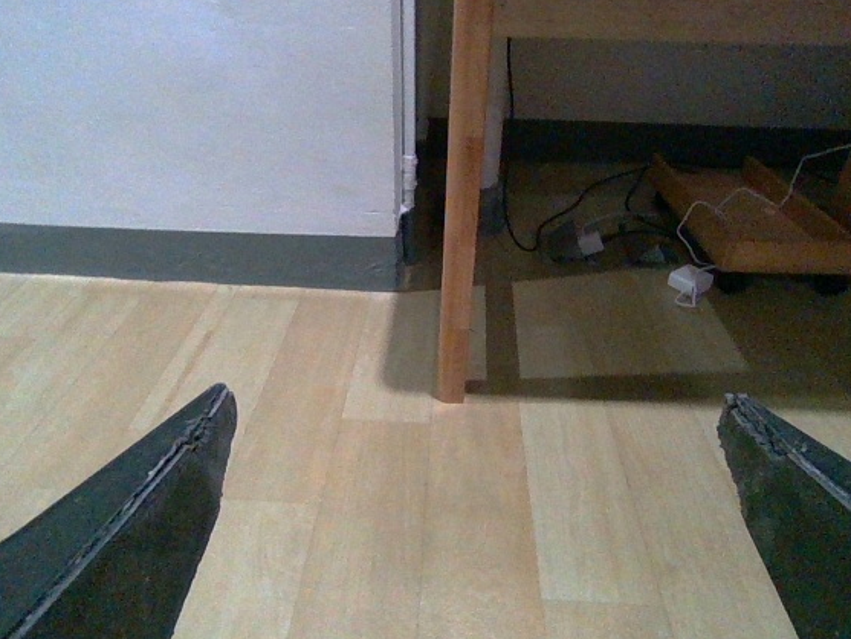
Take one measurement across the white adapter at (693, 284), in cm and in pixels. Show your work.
Real size ≈ 6.6 cm
Edge pixels: (673, 272), (706, 291)
Apparent size = √((706 − 673)² + (291 − 272)²) = 38 px
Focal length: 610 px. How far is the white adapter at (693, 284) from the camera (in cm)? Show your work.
Depth = focal length × real size ÷ apparent size = 610 × 6.6 ÷ 38 = 105.9 cm
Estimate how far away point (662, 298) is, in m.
1.10
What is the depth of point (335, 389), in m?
0.88
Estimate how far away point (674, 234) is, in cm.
128.5
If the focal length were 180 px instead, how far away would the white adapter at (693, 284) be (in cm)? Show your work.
Depth = focal length × real size ÷ apparent size = 180 × 6.6 ÷ 38 = 31.3 cm
